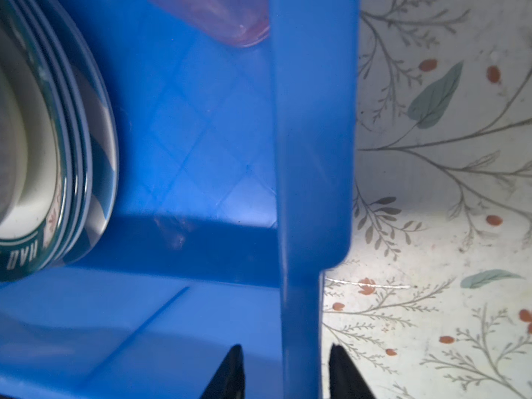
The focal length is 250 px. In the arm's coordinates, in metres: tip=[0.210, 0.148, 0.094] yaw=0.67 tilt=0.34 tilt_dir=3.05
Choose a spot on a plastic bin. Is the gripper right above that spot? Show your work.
Plastic bin: at (104, 339)
Going straight down, the gripper lands at: (285, 359)
Gap right in the image ≈ -0.107 m
Gap up in the image ≈ -0.022 m (measured in the arm's xy plane; from this camera angle, the point appears above the landing spot)
Image right, in the arm's axes = (cos(yaw), sin(yaw)) = (cos(0.67), sin(0.67)) = (0.784, 0.621)
Image up, in the arm's axes = (-sin(yaw), cos(yaw)) = (-0.621, 0.784)
Move = gap right · image right + gap up · image up = -0.107 · (0.784, 0.621) + (-0.022) · (-0.621, 0.784) = (-0.070, -0.084) m
New position = tip + move = (0.210, 0.148) + (-0.070, -0.084) = (0.140, 0.064) m
Distance to move = √((-0.070)² + (-0.084)²) = 0.109 m
Lined up (within 0.02 m)? 0.109 ≥ 0.02, so no
